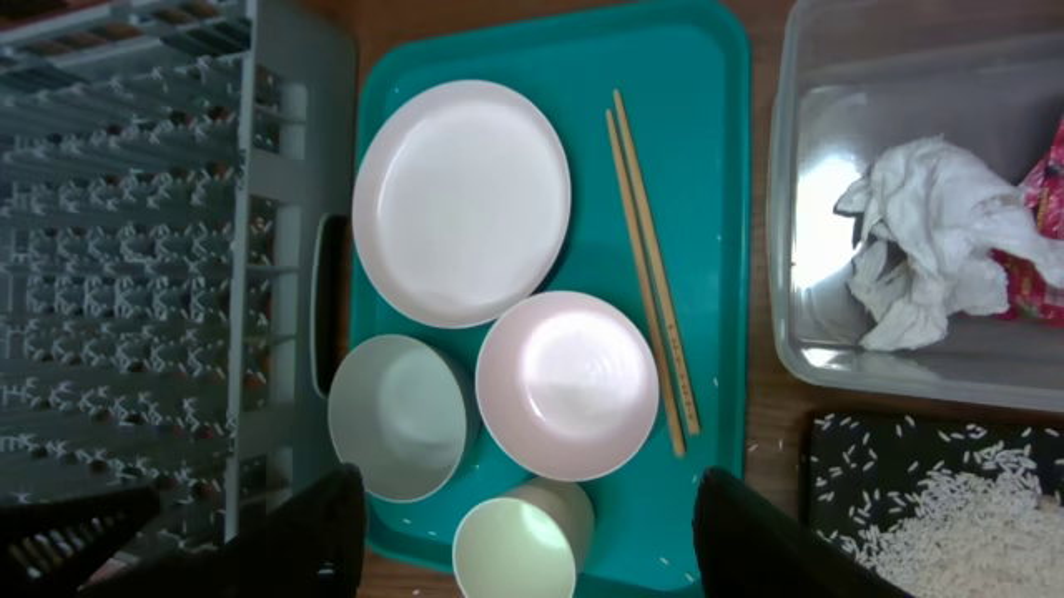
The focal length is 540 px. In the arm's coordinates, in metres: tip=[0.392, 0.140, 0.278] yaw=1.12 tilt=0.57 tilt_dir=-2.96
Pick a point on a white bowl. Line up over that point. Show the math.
White bowl: pixel (404, 424)
Where the gripper would land: (680, 358)
Gap right in the picture ≈ -0.216 m
Gap up in the picture ≈ -0.063 m
Picture right, in the arm's axes = (cos(yaw), sin(yaw)) = (cos(1.12), sin(1.12)) = (0.436, 0.900)
Picture up, in the arm's axes = (-sin(yaw), cos(yaw)) = (-0.900, 0.436)
Move = gap right × picture right + gap up × picture up = -0.216 × (0.436, 0.900) + (-0.063) × (-0.900, 0.436) = (-0.037, -0.222) m
Target = tip + move = (0.392, 0.140) + (-0.037, -0.222) = (0.355, -0.082) m
Distance to move = √((-0.037)² + (-0.222)²) = 0.225 m
Lined up before the move (within 0.02 m)? 0.225 ≥ 0.02, so no
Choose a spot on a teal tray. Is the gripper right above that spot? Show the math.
Teal tray: pixel (662, 49)
Where the gripper would land: (680, 358)
Gap right in the picture ≈ -0.012 m
Gap up in the picture ≈ 0.212 m
Picture right, in the arm's axes = (cos(yaw), sin(yaw)) = (cos(1.12), sin(1.12)) = (0.436, 0.900)
Picture up, in the arm's axes = (-sin(yaw), cos(yaw)) = (-0.900, 0.436)
Move = gap right × picture right + gap up × picture up = -0.012 × (0.436, 0.900) + 0.212 × (-0.900, 0.436) = (-0.196, 0.082) m
Target = tip + move = (0.392, 0.140) + (-0.196, 0.082) = (0.196, 0.222) m
Distance to move = √((-0.196)² + 0.082²) = 0.212 m
Lined up (within 0.02 m)? 0.212 ≥ 0.02, so no
